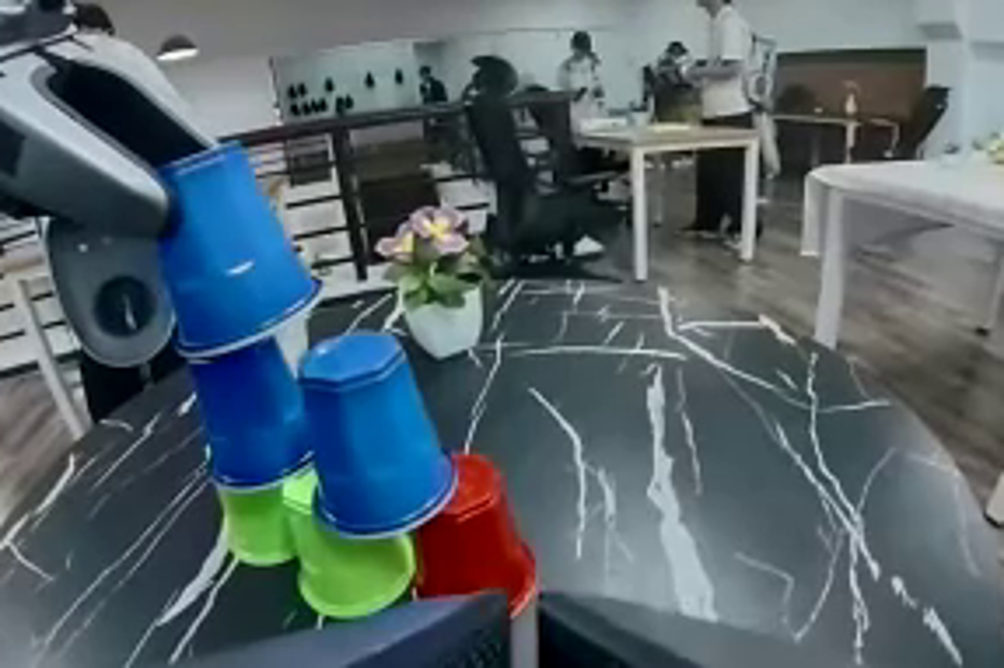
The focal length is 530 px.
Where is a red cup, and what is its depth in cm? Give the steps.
Location: (481, 536)
Endpoints: (414, 537), (519, 531)
Span in the image = √((519 - 414)² + (537 - 531)²) = 105 px
Physical span ≈ 5.3 cm
Distance from the camera = focal length × physical span / span in the image = 530 × 5.3 / 105 = 26.8 cm
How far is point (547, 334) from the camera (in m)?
0.593
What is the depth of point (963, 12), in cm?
325.4
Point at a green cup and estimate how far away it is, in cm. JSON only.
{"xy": [351, 561], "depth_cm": 26.6}
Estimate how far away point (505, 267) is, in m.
2.554
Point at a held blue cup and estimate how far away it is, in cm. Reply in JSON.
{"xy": [232, 253], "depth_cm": 19.5}
